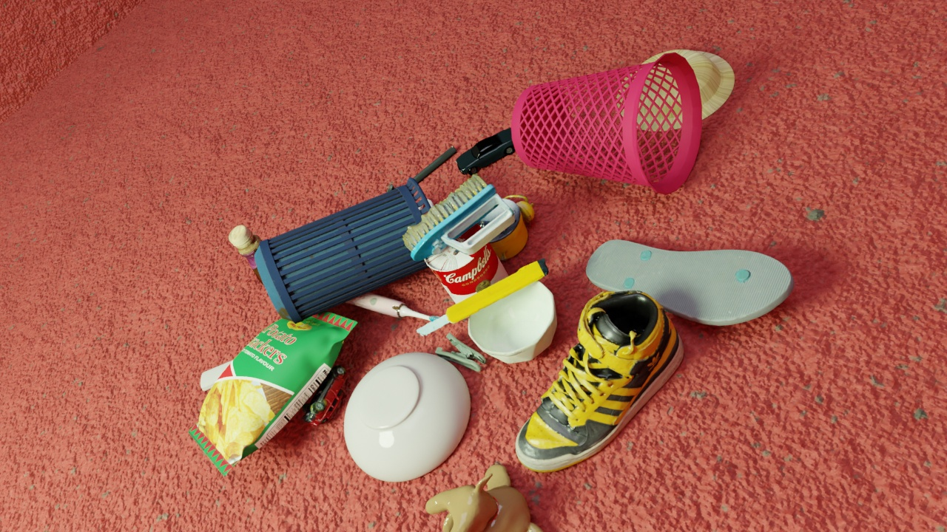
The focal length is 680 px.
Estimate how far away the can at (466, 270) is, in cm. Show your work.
Edges: (440, 281), (495, 252)
Real span across the view ≈ 8.5 cm
Apparent span = √((495 - 440)² + (281 - 252)²) = 62 px
Distance from the camera = focal length × real span / apparent span = 680 × 8.5 / 62 = 93.2 cm
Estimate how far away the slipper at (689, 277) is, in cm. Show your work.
Edges: (585, 273), (792, 290)
Real span across the view ≈ 25.4 cm
Apparent span = √((792 - 585)² + (290 - 273)²) = 208 px
Distance from the camera = focal length × real span / apparent span = 680 × 25.4 / 208 = 83.0 cm
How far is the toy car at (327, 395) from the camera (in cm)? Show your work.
Edges: (345, 368), (305, 421)
Real span across the view ≈ 9.2 cm
Apparent span = √((345 - 305)² + (421 - 368)²) = 66 px
Distance from the camera = focal length × real span / apparent span = 680 × 9.2 / 66 = 94.8 cm
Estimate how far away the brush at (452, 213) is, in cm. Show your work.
Edges: (412, 259), (498, 194)
Real span across the view ≈ 13.7 cm
Apparent span = √((498 - 412)² + (259 - 194)²) = 108 px
Distance from the camera = focal length × real span / apparent span = 680 × 13.7 / 108 = 86.3 cm
